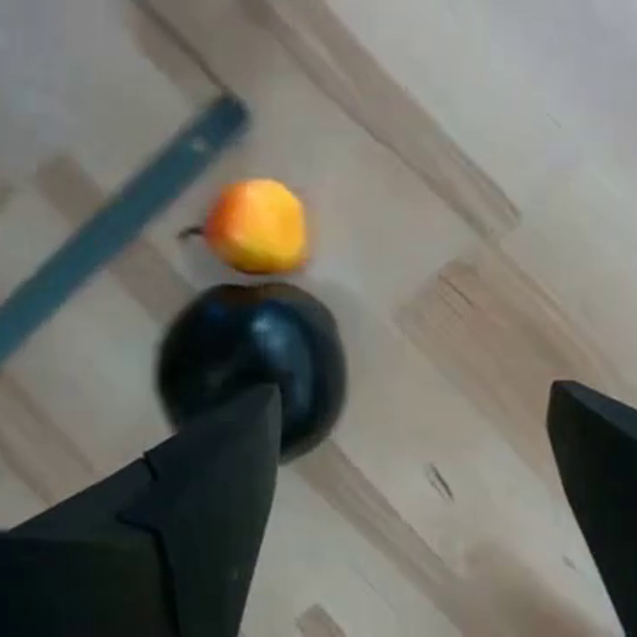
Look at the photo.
* **TCP correction for the small orange-yellow fruit at (255, 225):** left by 1.8 inches / up by 0.8 inches
* **the small orange-yellow fruit at (255, 225) forward offset from the fingertips along the approach axis:** 3.1 inches
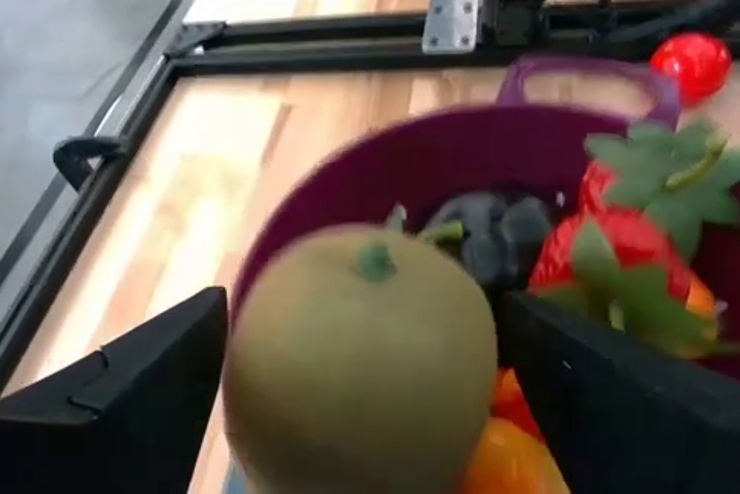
* **TCP correction for the purple plastic bowl at (442, 172):** right by 1.3 inches / up by 0.4 inches
* **the purple plastic bowl at (442, 172) forward offset from the fingertips along the approach axis:** 3.2 inches
